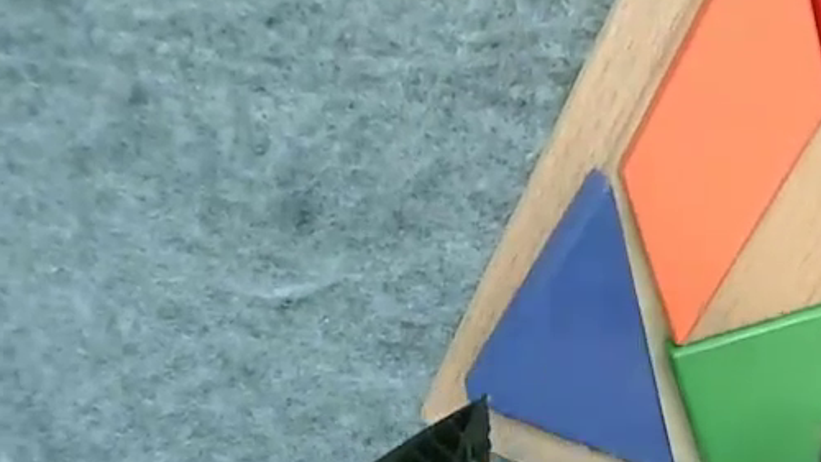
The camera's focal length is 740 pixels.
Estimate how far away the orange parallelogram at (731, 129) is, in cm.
12.5
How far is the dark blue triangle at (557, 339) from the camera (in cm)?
14.3
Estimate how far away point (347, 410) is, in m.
0.155
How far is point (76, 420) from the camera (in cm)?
15.8
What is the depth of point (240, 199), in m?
0.138
